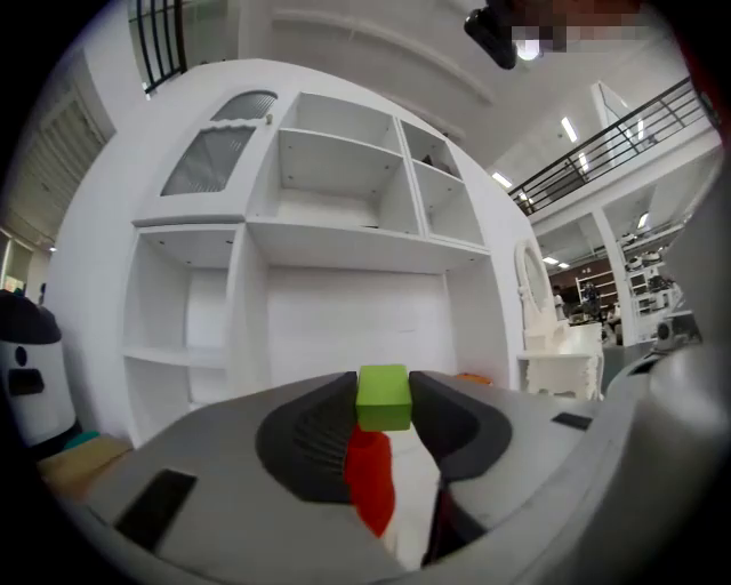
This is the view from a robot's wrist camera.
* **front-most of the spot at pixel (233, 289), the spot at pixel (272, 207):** the spot at pixel (233, 289)
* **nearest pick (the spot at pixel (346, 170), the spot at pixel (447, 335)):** the spot at pixel (346, 170)
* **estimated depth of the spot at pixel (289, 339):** 17.3 in
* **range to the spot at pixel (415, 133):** 22.9 in
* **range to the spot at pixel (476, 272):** 21.6 in
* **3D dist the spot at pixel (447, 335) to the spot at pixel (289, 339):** 22.0 in
